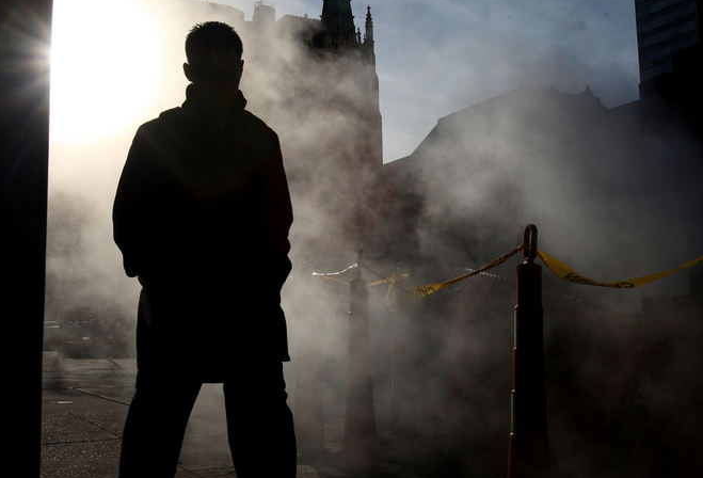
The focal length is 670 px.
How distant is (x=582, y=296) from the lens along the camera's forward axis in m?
9.25

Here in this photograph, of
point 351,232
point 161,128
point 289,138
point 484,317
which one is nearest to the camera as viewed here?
point 161,128

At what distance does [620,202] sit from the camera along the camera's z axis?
9733mm

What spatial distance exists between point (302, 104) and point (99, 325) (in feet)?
52.0

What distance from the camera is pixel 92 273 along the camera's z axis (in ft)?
40.9

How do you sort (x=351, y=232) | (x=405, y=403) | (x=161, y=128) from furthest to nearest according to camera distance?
(x=351, y=232), (x=405, y=403), (x=161, y=128)

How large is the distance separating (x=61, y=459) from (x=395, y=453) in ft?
6.49

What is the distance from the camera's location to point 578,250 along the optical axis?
32.5 ft

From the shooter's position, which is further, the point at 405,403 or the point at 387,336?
the point at 387,336

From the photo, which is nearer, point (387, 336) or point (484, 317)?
point (484, 317)

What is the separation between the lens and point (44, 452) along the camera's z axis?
3975 mm

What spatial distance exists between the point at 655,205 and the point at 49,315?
79.9 ft

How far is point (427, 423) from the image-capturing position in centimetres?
528

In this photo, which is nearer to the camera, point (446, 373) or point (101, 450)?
point (101, 450)

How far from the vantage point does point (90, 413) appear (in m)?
5.50

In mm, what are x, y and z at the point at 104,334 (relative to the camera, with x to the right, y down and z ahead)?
(-7682, 2967, 21106)

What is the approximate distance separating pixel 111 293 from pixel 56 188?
287cm

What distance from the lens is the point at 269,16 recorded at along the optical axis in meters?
13.9

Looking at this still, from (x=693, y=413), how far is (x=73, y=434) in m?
3.80

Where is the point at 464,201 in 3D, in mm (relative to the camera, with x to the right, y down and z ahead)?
(1524, -510, 8979)

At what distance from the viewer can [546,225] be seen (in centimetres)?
988

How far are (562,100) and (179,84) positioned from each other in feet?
21.6

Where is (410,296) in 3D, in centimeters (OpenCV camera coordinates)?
(50, 49, 570)
